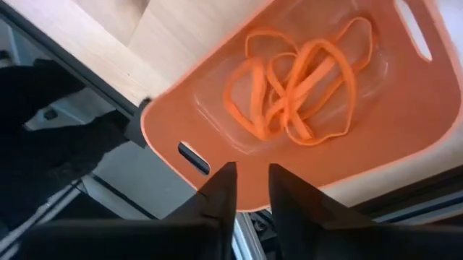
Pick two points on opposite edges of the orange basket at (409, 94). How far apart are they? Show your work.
Actual span ≈ 15.6 cm
Edges: (153, 149), (445, 38)
Span in the image = sqrt((445 - 153)^2 + (149 - 38)^2) = 312 px
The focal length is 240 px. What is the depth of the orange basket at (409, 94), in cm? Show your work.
Depth = focal length * actual span / span in the image = 240 * 15.6 / 312 = 12.0 cm
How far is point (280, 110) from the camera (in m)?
0.166
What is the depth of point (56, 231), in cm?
3.4
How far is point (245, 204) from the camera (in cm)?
17.2
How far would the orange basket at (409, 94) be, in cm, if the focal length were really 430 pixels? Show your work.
Depth = focal length * actual span / span in the image = 430 * 15.6 / 312 = 21.5 cm
